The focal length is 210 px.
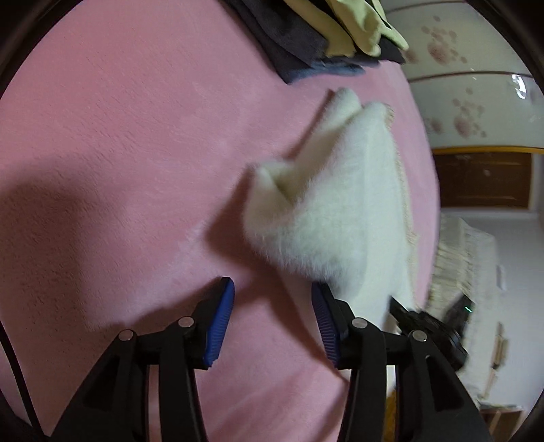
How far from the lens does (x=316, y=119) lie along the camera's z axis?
0.148m

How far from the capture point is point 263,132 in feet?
0.369

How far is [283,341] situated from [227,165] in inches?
4.48

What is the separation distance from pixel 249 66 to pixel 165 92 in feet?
0.200

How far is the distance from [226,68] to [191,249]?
0.102m

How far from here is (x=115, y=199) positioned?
0.066 meters

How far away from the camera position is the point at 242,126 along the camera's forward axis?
102mm

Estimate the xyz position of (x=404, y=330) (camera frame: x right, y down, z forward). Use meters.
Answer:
(0.203, 0.152, 0.247)

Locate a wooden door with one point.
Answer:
(483,179)

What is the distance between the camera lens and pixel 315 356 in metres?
0.152

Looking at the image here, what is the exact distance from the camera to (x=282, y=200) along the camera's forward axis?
0.112 meters

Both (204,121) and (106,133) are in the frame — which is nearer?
(106,133)

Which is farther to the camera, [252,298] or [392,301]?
[392,301]

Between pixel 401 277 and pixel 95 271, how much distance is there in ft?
1.277

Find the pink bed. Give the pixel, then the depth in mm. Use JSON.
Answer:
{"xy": [119, 153], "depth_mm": 64}

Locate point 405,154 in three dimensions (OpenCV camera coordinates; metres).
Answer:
(0.297, -0.168, 0.372)

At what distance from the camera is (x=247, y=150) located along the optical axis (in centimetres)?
10.6

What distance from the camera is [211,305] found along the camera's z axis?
0.275 ft
